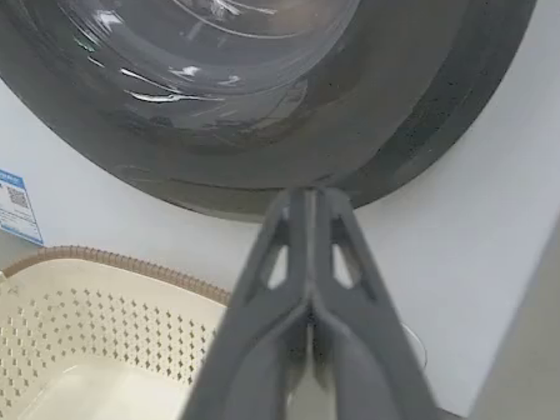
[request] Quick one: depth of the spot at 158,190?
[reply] 54.1 cm.
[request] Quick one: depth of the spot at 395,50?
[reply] 36.2 cm.
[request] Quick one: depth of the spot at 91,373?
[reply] 67.7 cm.
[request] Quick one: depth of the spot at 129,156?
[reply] 53.2 cm.
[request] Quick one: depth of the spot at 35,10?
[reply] 50.4 cm.
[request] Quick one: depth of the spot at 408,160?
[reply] 39.6 cm.
